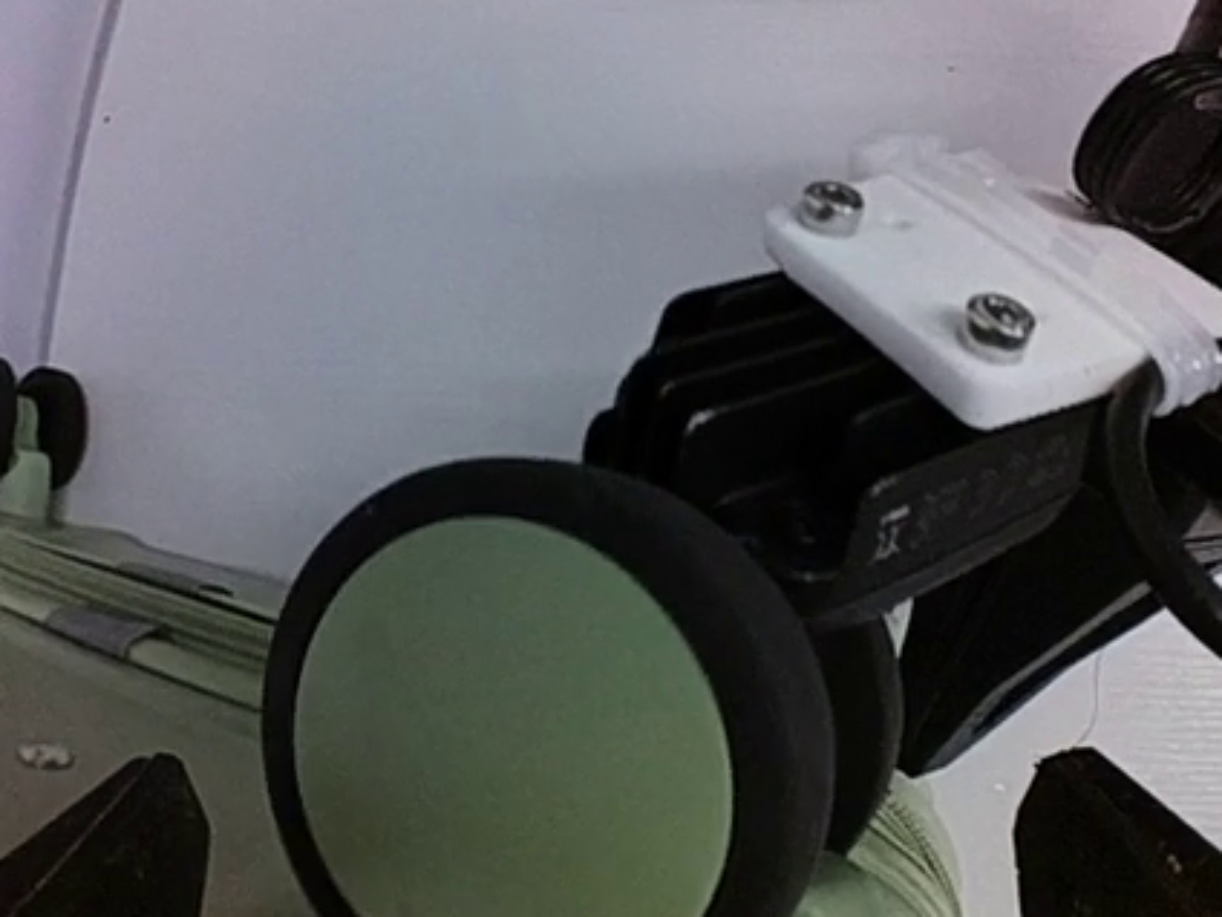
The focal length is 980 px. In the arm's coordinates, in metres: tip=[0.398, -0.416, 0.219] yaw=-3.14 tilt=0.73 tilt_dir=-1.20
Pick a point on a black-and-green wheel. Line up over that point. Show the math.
Black-and-green wheel: at (554, 733)
Going straight down, the gripper lands at: (606, 833)
Offset right in the image ≈ 0.001 m
Offset up in the image ≈ 0.014 m
Image right, in the arm's axes = (cos(yaw), sin(yaw)) = (cos(-3.14), sin(-3.14)) = (-1.000, -0.002)
Image up, in the arm's axes = (-sin(yaw), cos(yaw)) = (0.002, -1.000)
Move = offset right · image right + offset up · image up = 0.001 · (-1.000, -0.002) + 0.014 · (0.002, -1.000) = (-0.001, -0.014) m
Goal = tip + move = (0.398, -0.416) + (-0.001, -0.014) = (0.397, -0.430) m
Length of the move = √((-0.001)² + (-0.014)²) = 0.014 m
Lined up already (within 0.02 m)? 0.014 < 0.02, so yes
